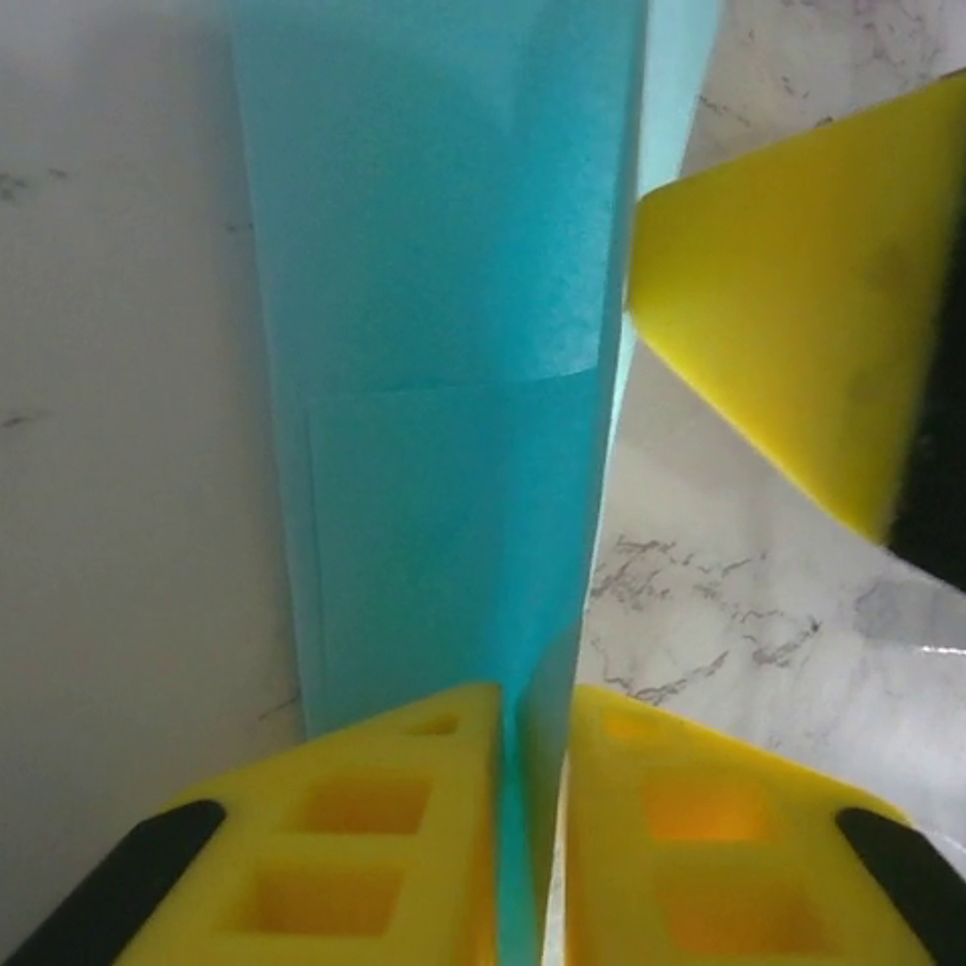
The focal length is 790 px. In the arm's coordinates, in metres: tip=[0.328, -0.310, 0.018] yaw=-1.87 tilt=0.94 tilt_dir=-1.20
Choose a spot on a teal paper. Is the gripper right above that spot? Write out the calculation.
Teal paper: pixel (441, 145)
Spot straight below the gripper: (530, 725)
Offset right in the image ~ -0.013 m
Offset up in the image ~ 0.066 m
Image right, in the arm's axes = (cos(yaw), sin(yaw)) = (cos(-1.87), sin(-1.87)) = (-0.295, -0.956)
Image up, in the arm's axes = (-sin(yaw), cos(yaw)) = (0.956, -0.295)
Move = offset right * image right + offset up * image up = -0.013 * (-0.295, -0.956) + 0.066 * (0.956, -0.295) = (0.067, -0.007) m
Goal = tip + move = (0.328, -0.310) + (0.067, -0.007) = (0.395, -0.317) m
Distance to move = sqrt(0.067**2 + (-0.007)**2) = 0.067 m
Lined up (within 0.02 m)? 0.067 >= 0.02, so no
